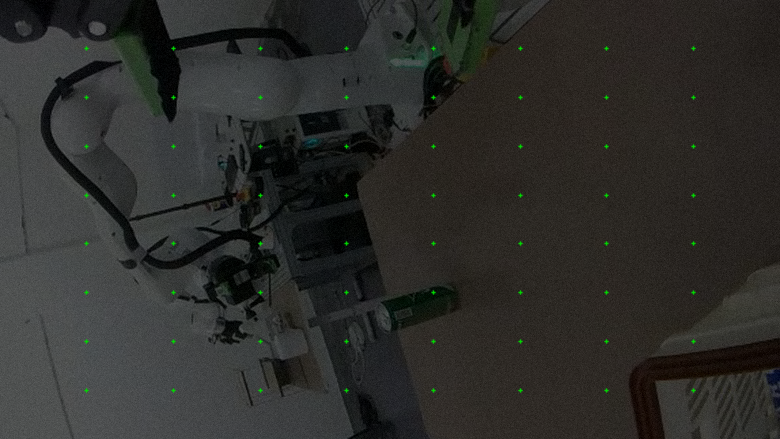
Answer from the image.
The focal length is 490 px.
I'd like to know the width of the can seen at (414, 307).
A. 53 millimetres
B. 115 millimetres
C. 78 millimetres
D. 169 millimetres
A. 53 millimetres
